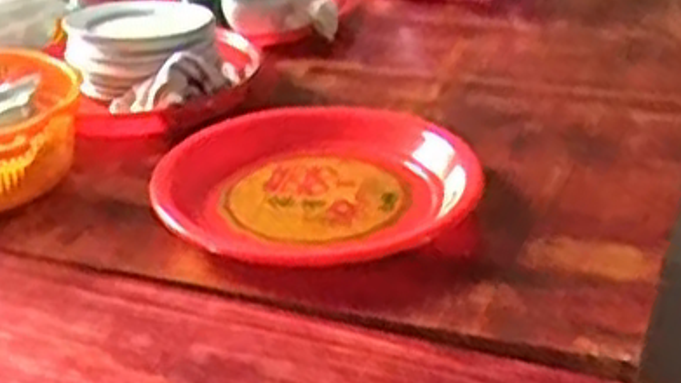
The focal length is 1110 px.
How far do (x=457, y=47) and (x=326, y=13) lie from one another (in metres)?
0.150

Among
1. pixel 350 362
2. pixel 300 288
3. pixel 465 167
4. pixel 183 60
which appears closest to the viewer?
pixel 350 362

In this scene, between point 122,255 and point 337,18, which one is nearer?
point 122,255

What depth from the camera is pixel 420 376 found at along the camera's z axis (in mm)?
698

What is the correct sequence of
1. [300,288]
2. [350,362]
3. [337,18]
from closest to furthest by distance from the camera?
[350,362]
[300,288]
[337,18]

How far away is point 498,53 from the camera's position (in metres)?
1.171

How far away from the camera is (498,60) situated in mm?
1171

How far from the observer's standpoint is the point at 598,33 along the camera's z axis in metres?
1.154

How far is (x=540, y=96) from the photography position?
106.5 cm

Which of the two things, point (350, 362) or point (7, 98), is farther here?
point (7, 98)

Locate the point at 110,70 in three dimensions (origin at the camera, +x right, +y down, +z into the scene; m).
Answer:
(-0.221, -0.117, 1.071)

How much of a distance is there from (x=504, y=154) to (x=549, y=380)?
339 mm

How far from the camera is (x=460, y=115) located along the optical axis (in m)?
1.039

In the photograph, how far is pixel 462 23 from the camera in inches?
48.12

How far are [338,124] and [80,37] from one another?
28.9 centimetres

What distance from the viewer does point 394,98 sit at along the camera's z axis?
110.5 centimetres

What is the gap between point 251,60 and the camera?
113.0cm

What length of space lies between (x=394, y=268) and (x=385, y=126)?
200mm

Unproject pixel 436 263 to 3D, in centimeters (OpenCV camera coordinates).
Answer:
(6.8, 5.1, 79.1)

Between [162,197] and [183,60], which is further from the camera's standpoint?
[183,60]

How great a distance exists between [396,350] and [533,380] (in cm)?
8.9

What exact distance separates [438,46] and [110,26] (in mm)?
362

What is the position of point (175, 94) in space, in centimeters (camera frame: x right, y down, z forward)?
(-15.2, -8.9, 102.2)
